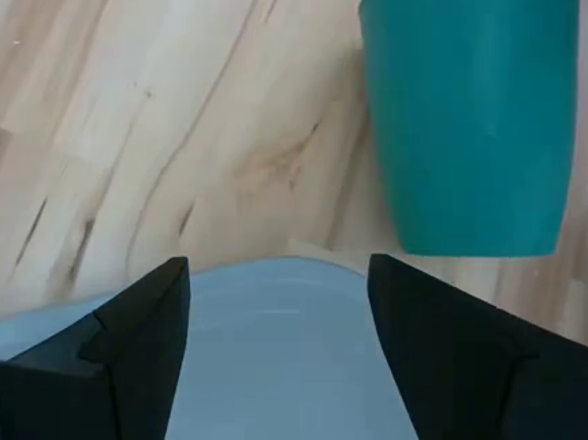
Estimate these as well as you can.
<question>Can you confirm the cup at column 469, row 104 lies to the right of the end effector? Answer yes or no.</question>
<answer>yes</answer>
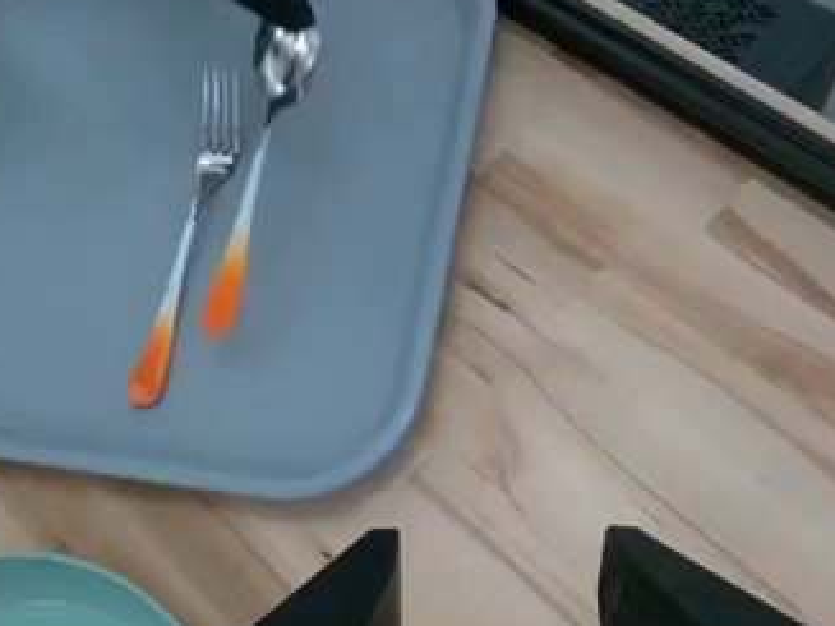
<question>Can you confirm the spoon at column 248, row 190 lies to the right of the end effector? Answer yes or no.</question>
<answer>no</answer>
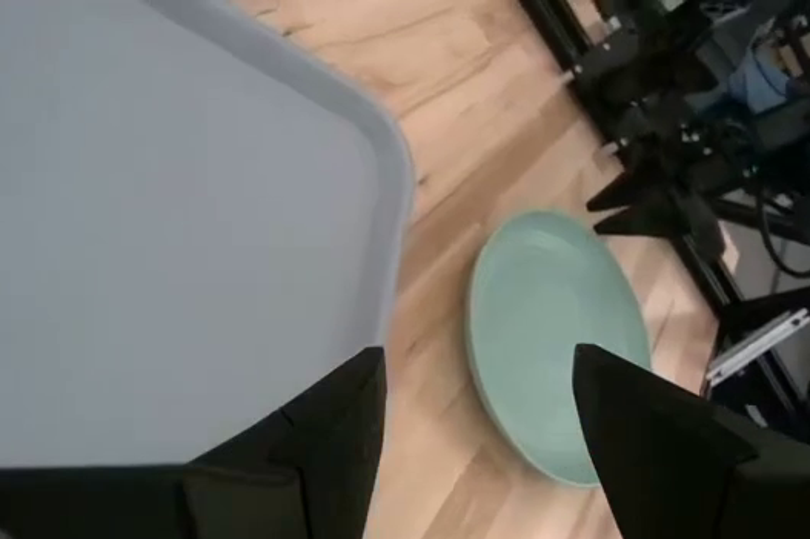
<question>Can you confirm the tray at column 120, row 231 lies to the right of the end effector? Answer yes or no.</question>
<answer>no</answer>
